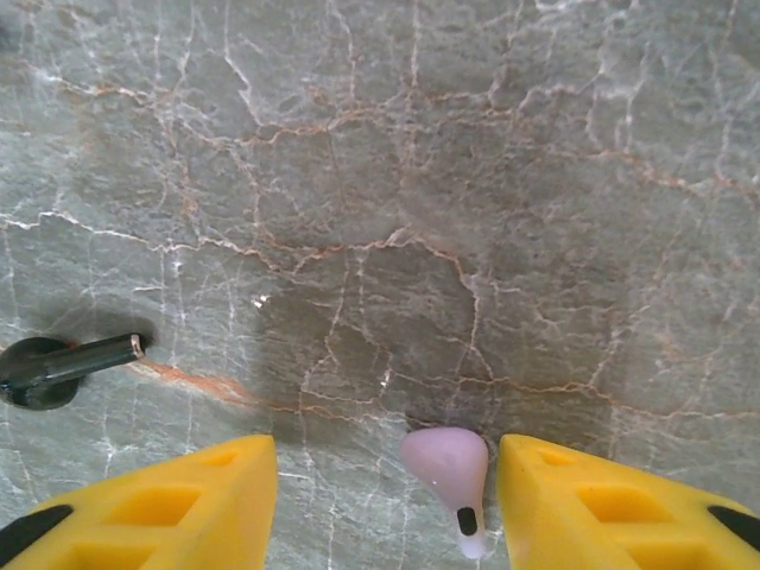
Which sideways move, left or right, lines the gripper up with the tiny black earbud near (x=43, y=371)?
Left.

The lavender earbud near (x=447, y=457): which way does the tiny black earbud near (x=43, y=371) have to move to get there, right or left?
Right.

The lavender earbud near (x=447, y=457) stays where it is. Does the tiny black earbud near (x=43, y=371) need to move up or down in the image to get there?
Down.

